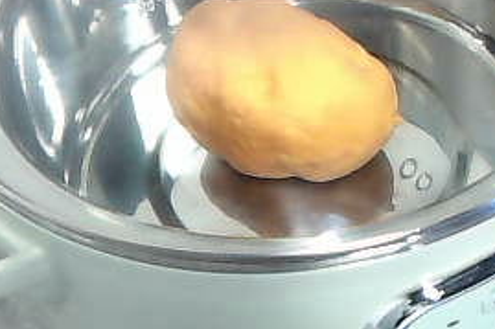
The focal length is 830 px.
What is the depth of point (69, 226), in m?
0.221
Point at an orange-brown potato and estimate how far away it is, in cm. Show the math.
Pixel: (271, 87)
Edges: (175, 39), (381, 146)
Apparent size = sqrt((381 - 175)^2 + (146 - 39)^2) = 232 px
True size ≈ 9.0 cm
Distance from the camera = focal length * true size / apparent size = 830 * 9.0 / 232 = 32.2 cm
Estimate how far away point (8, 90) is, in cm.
27.5
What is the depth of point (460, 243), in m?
0.218
